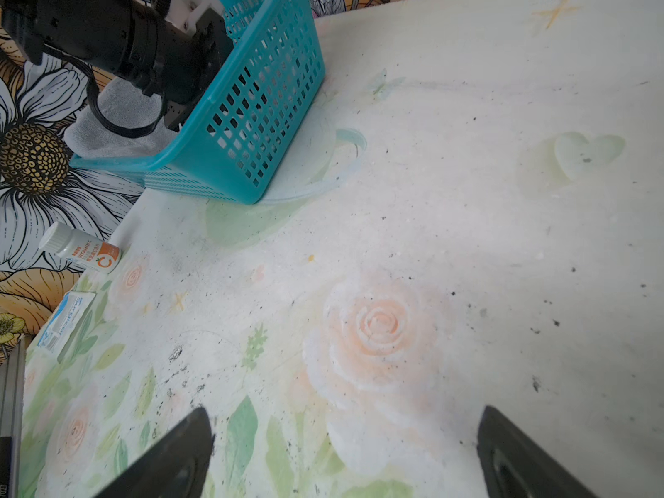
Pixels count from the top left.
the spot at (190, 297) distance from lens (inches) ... 12.2
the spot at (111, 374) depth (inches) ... 12.9
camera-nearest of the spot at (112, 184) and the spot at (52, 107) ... spot at (52, 107)
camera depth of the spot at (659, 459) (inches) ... 3.9
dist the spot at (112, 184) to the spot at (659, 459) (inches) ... 28.6
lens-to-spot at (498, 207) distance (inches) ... 6.9
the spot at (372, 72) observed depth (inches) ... 12.4
